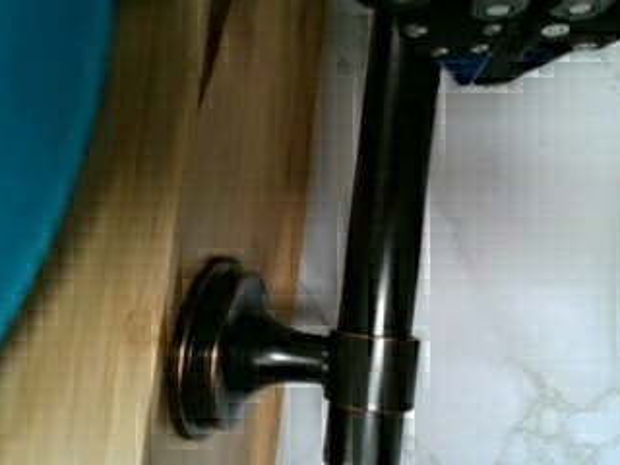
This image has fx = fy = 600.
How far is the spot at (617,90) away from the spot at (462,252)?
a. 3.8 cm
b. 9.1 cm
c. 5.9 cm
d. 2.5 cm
b. 9.1 cm

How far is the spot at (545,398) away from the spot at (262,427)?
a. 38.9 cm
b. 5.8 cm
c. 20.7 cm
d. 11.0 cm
d. 11.0 cm

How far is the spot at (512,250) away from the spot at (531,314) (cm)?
2.6 cm

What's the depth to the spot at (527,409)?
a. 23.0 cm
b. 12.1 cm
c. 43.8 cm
a. 23.0 cm

